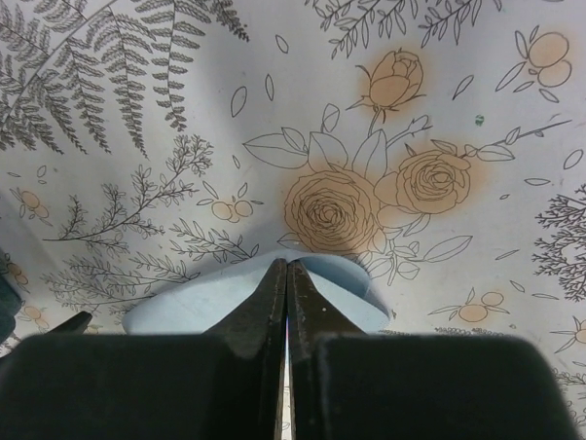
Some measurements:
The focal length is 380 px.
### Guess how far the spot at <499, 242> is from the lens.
14.8 centimeters.

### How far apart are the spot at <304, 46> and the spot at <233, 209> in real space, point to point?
7.4 centimeters.

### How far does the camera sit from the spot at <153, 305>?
21.3 centimeters.

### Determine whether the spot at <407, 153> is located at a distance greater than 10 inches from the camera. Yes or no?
No.

